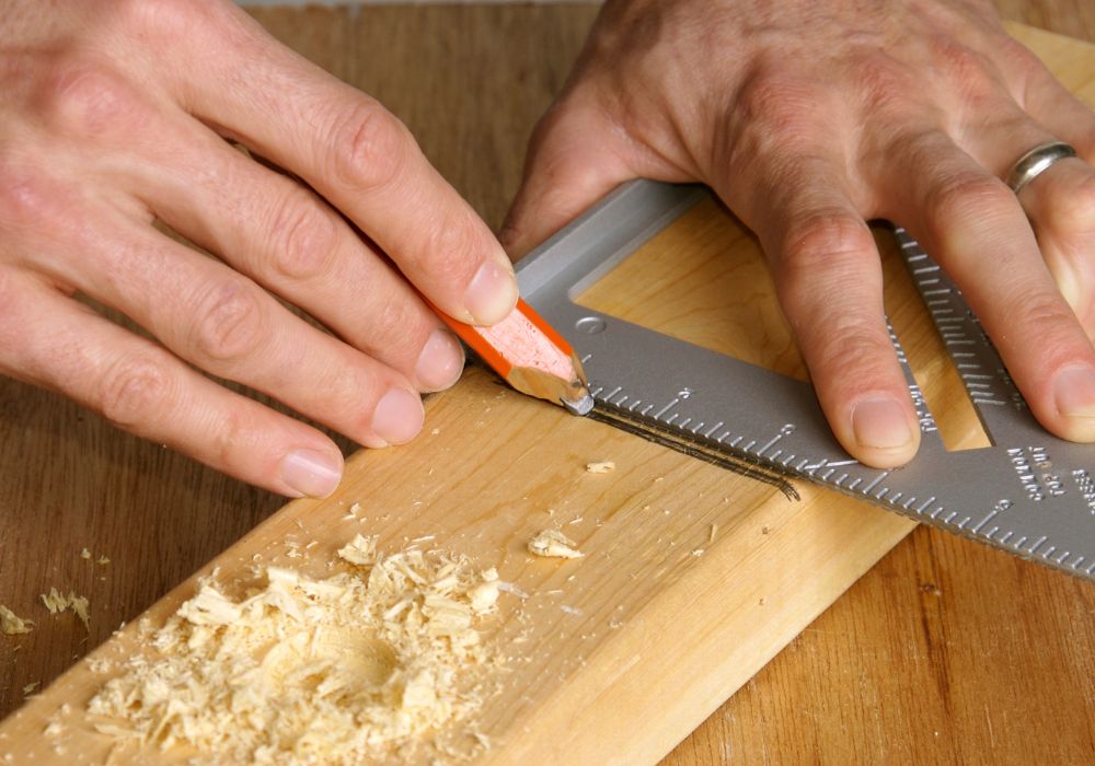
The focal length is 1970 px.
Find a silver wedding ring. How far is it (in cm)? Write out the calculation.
Location: (1037, 163)
Edges: (1007, 183), (1067, 143)
Apparent size = sqrt((1067 - 1007)^2 + (183 - 143)^2) = 72 px
True size: about 1.8 cm
Depth = focal length * true size / apparent size = 1970 * 1.8 / 72 = 49.2 cm
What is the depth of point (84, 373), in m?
0.416
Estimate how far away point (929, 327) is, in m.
0.485
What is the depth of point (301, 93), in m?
0.414
